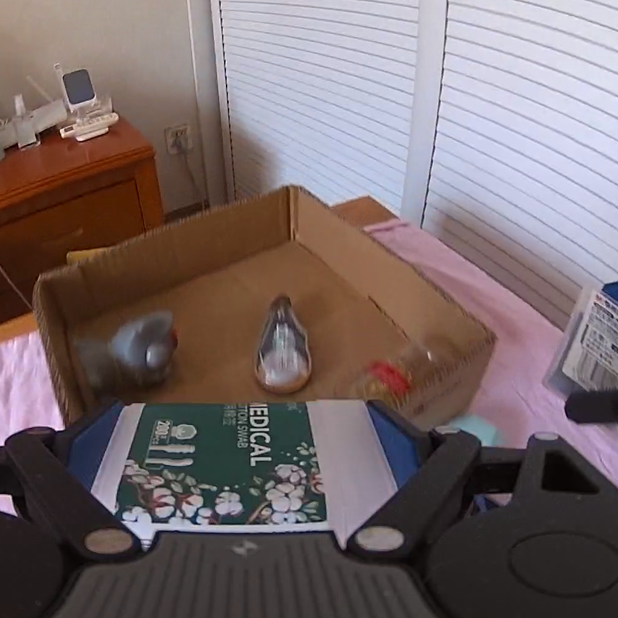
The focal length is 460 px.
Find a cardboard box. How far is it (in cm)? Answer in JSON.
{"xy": [217, 268], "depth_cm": 43.3}
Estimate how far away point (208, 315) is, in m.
0.39
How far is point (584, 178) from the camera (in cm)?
42.7
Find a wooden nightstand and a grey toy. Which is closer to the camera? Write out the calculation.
Wooden nightstand: pixel (55, 198), depth: about 83.0 cm
Grey toy: pixel (134, 360), depth: about 30.1 cm
Compare the depths: 30.1 < 83.0
Closer: grey toy
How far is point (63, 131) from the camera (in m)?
0.92
